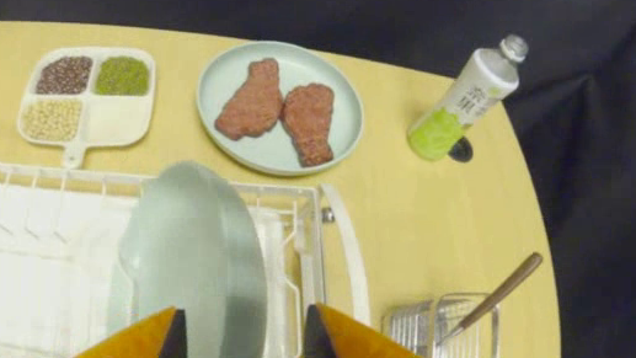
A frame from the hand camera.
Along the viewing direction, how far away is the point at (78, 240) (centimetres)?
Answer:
32.1 cm
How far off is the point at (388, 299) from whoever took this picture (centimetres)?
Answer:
40.4 cm
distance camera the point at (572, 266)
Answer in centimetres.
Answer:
79.7 cm
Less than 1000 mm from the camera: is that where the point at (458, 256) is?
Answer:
yes
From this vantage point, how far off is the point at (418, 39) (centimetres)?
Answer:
67.6 cm
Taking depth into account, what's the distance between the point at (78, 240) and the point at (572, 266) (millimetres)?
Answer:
999 mm
